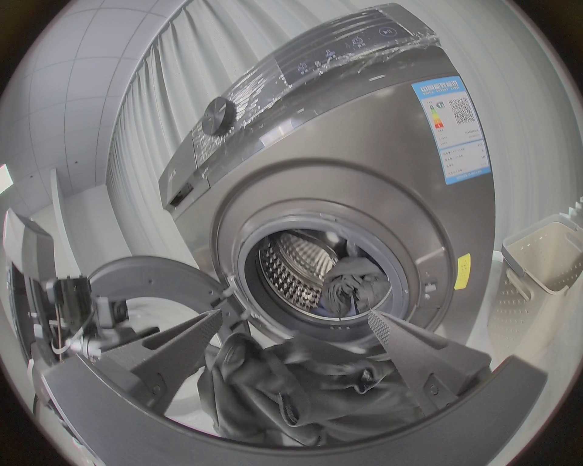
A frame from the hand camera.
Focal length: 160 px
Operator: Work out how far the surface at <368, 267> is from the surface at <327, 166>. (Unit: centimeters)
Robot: around 30.1 centimeters
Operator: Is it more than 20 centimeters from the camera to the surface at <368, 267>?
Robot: yes
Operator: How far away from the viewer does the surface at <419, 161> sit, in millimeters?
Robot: around 127 millimeters
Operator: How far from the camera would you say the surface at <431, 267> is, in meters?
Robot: around 0.165 meters
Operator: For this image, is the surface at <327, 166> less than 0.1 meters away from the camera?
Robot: no
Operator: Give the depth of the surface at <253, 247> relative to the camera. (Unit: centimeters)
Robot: around 28.9 centimeters
